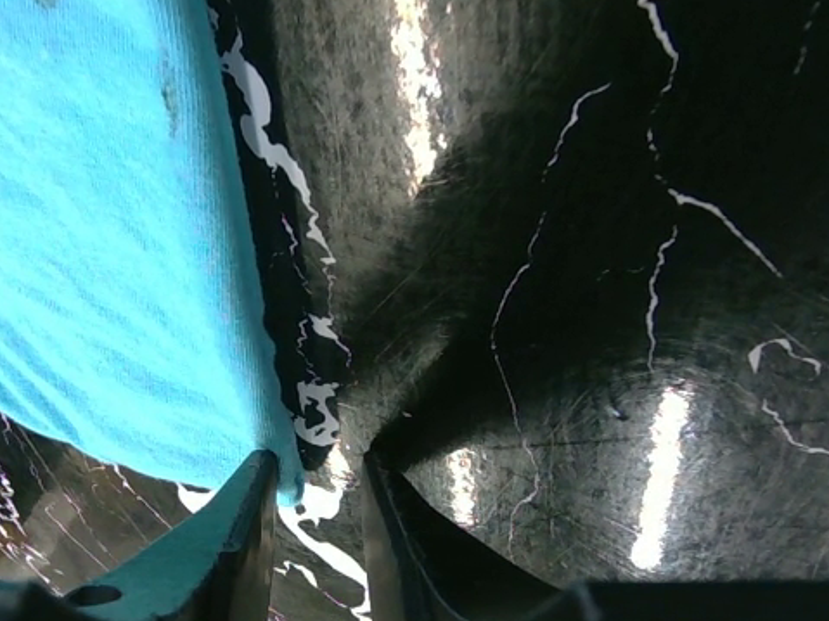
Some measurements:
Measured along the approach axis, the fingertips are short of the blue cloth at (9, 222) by 2.2 cm.
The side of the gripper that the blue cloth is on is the left.
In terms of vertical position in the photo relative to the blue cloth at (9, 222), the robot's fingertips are further down.
